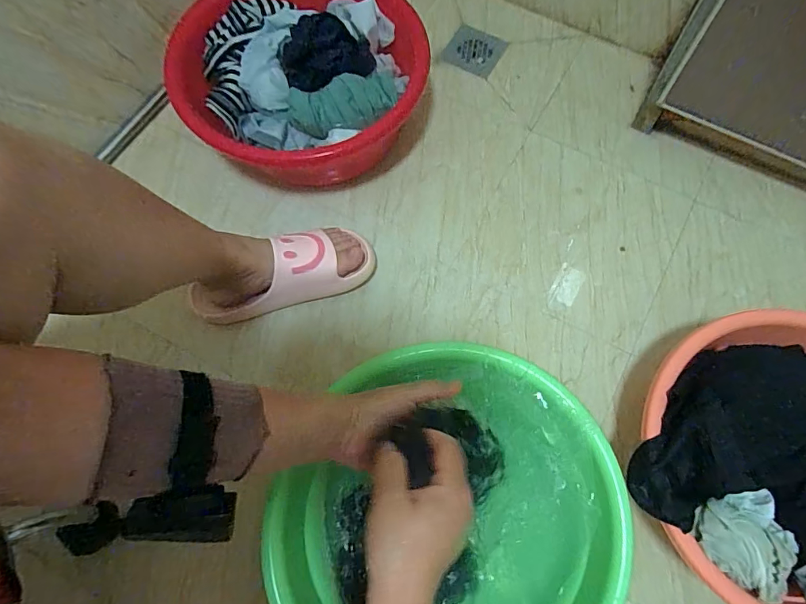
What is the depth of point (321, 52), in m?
0.599
